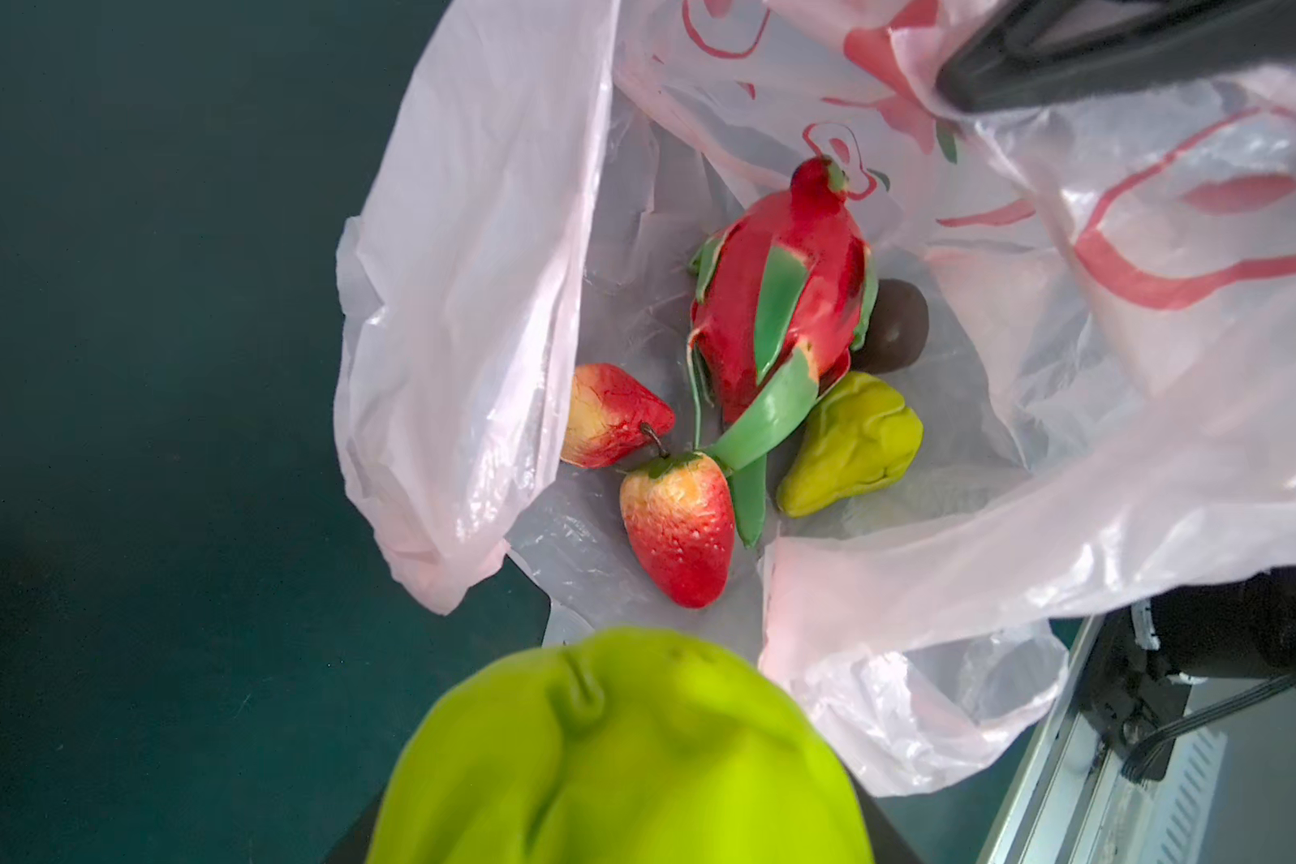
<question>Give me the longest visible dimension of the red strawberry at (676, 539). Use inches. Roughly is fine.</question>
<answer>Roughly 3 in at its longest.</answer>
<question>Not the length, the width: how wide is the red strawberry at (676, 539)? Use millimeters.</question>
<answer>Approximately 52 mm.</answer>
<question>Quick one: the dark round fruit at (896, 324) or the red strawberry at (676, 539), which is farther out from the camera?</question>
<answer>The dark round fruit, it's more distant.</answer>
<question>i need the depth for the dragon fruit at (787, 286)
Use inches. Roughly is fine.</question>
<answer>Close to 11 in.</answer>
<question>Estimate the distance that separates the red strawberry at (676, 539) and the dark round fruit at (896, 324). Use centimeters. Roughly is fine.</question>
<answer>They're about 20 cm apart.</answer>
